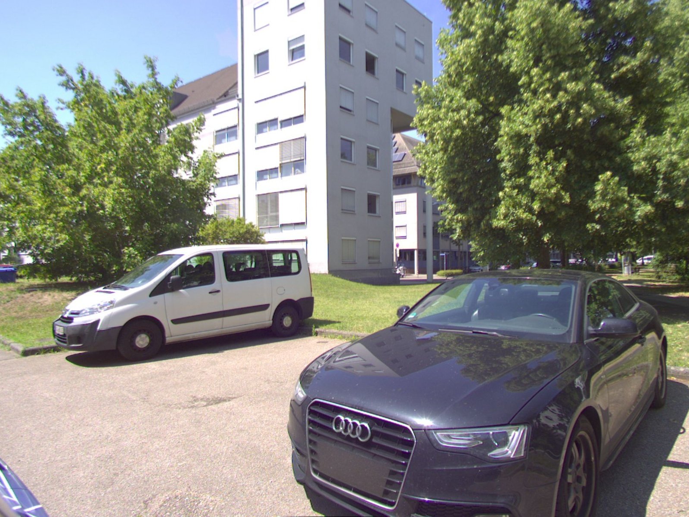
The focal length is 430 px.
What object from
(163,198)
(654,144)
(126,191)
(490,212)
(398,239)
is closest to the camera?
(654,144)

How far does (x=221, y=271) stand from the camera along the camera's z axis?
7.98 m

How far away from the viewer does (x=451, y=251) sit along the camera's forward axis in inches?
2310

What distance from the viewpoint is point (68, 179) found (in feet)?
45.5

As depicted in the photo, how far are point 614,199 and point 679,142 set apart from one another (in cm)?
158

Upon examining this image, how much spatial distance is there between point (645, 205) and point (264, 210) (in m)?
22.2

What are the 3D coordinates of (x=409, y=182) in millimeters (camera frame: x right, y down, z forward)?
(8896, -10123, 58877)

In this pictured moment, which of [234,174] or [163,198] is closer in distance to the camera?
[163,198]

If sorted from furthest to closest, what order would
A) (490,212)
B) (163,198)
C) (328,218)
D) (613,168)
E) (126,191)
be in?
(328,218) > (163,198) > (126,191) > (490,212) > (613,168)

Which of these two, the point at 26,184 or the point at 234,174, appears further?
the point at 234,174

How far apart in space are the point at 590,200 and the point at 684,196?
1.76 m

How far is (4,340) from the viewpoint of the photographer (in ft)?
27.6

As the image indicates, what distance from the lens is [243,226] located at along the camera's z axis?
23780 millimetres

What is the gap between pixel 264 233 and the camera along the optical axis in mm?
28334

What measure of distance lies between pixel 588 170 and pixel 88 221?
15.4m

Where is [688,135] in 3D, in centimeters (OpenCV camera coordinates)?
(722, -250, 911)

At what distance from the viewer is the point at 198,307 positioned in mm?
7546

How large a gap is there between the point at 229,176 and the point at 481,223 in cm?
2183

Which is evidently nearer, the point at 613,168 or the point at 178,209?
the point at 613,168

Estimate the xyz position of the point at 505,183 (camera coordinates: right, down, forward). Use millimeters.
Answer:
(4189, -1894, 11242)

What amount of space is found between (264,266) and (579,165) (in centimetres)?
796

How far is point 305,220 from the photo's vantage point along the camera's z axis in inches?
1033

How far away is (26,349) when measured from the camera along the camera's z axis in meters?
7.47
